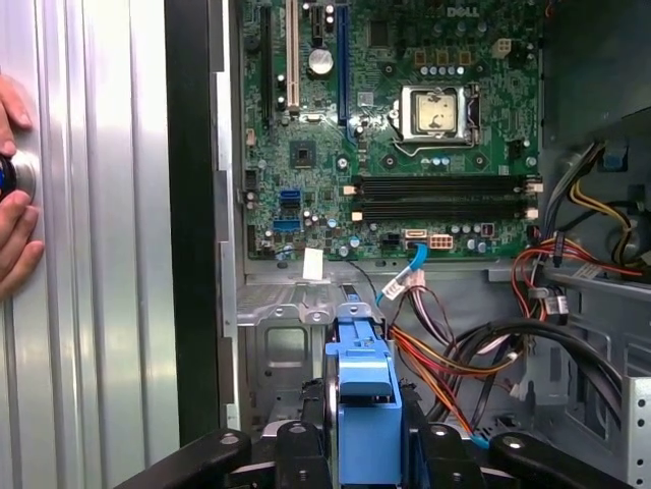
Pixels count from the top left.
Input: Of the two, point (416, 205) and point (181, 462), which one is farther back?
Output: point (416, 205)
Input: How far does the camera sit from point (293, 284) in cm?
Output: 31.2 centimeters
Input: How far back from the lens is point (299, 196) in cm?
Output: 32.4 centimeters
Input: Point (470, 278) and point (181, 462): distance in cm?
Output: 29.8 centimeters
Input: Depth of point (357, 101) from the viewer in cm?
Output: 32.6 centimeters
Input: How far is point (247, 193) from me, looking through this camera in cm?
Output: 32.4 centimeters
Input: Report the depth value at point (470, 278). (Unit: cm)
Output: 34.6 centimeters
